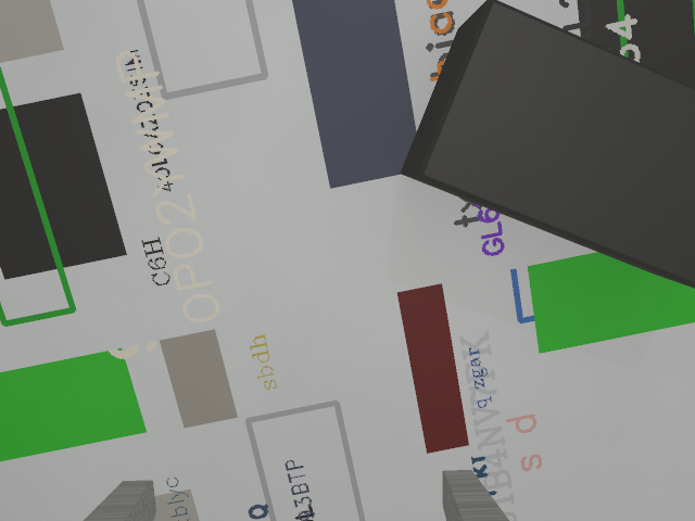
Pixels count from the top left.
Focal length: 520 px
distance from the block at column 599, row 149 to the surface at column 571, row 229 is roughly 1.7 centimeters
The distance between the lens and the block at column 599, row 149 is 10.8 centimeters.
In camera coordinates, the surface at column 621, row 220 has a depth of 11.1 centimeters.
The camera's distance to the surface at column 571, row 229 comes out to 11.1 centimeters.
